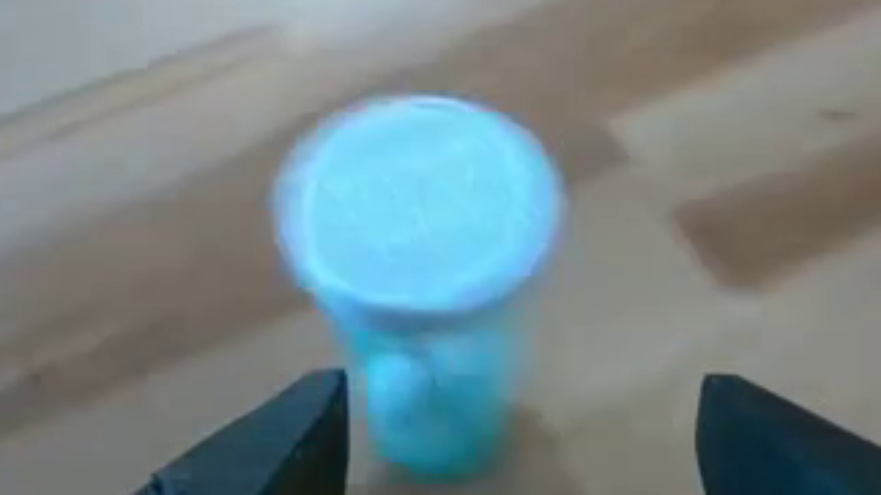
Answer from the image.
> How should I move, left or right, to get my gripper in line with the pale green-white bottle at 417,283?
Left
